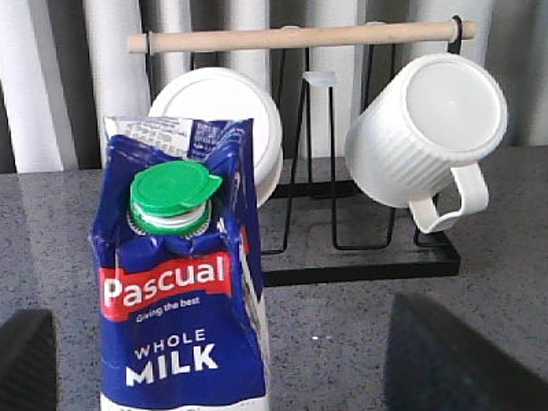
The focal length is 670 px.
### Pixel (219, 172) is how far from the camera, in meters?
0.259 meters, roughly.

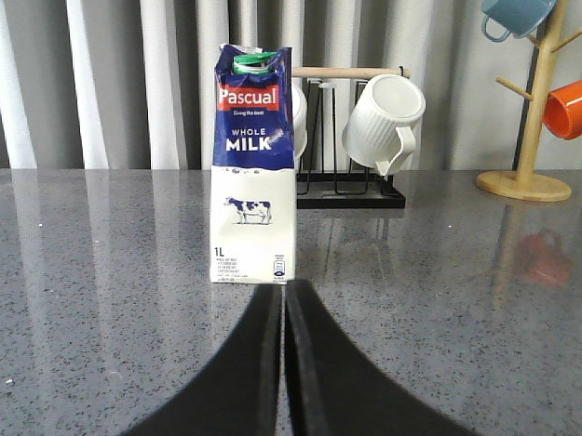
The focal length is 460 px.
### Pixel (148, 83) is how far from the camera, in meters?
0.709 meters, roughly.

